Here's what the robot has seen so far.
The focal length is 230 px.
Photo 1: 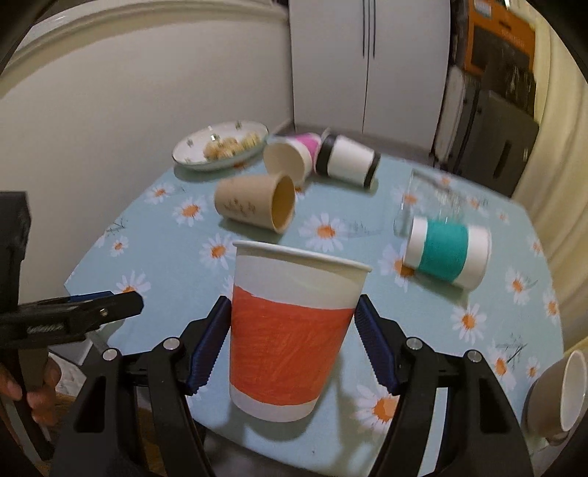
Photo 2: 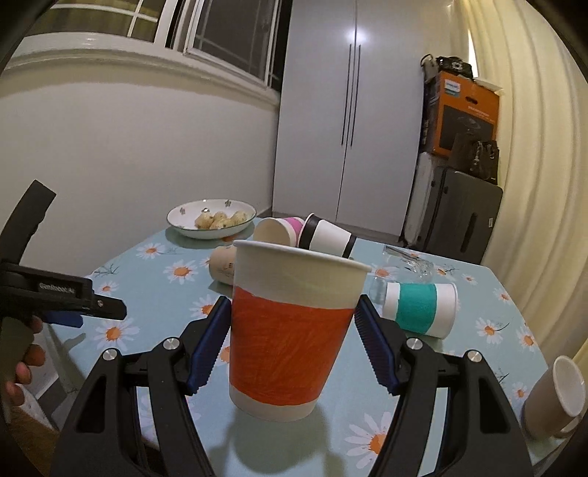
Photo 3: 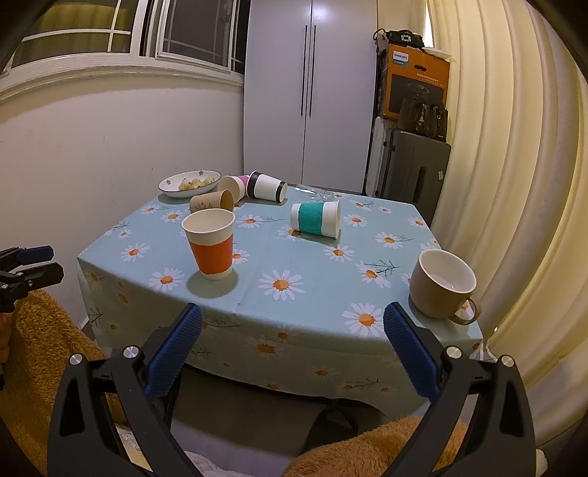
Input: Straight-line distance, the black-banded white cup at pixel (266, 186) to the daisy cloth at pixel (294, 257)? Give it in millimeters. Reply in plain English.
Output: 249 millimeters or so.
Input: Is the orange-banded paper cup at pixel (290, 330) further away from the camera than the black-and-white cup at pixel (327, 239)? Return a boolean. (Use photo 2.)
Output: False
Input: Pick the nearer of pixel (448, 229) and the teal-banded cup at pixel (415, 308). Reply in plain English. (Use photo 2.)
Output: The teal-banded cup at pixel (415, 308) is the nearer one.
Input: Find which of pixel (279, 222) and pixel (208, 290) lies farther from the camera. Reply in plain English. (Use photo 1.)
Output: That's pixel (279, 222).
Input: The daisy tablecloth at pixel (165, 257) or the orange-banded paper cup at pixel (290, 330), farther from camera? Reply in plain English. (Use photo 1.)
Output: The farther one is the daisy tablecloth.
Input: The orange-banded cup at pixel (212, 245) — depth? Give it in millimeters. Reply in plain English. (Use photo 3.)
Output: About 295 millimeters.
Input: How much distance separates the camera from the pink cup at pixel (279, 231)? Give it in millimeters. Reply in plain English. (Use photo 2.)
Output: Roughly 366 millimeters from the viewpoint.
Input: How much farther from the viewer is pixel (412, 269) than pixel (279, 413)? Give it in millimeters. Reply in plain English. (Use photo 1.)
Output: By about 144 millimeters.
